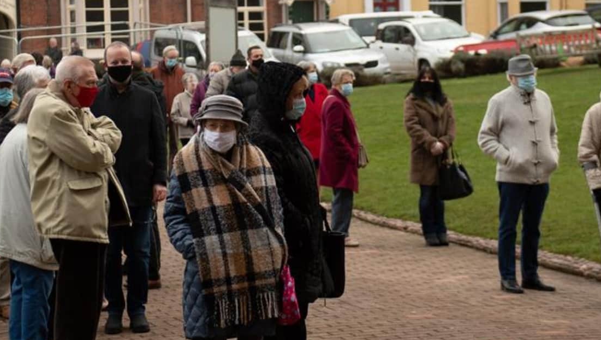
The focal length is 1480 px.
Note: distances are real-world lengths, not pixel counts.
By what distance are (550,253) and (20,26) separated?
32027 mm

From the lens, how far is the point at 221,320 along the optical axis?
7733mm

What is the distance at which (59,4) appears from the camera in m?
45.6

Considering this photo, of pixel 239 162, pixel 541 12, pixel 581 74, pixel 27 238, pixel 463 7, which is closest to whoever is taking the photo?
pixel 239 162

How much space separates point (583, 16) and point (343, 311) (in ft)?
95.9

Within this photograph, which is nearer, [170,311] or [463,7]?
[170,311]

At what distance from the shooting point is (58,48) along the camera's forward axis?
129ft

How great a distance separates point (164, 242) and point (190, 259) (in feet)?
29.3

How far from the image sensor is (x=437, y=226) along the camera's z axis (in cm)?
1660

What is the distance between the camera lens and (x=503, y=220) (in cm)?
1342

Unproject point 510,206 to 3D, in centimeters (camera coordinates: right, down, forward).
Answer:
(188, 32, 1336)

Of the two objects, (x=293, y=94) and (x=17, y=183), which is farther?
(x=17, y=183)

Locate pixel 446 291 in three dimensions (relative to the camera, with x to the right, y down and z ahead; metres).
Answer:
(1.32, 1.09, 13.49)

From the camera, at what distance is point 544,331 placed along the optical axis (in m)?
11.5

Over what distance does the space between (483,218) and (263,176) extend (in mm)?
10467

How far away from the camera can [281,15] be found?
1880 inches

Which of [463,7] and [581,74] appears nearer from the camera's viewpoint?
[581,74]

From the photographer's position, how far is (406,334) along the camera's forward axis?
36.6 ft

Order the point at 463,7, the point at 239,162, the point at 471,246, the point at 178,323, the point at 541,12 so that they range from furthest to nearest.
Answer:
1. the point at 463,7
2. the point at 541,12
3. the point at 471,246
4. the point at 178,323
5. the point at 239,162

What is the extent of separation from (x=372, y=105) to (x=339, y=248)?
21.0 m

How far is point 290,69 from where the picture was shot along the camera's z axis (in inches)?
321

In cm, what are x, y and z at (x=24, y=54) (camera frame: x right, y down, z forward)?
(-282, -118, 1496)

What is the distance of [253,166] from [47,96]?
5.66 feet
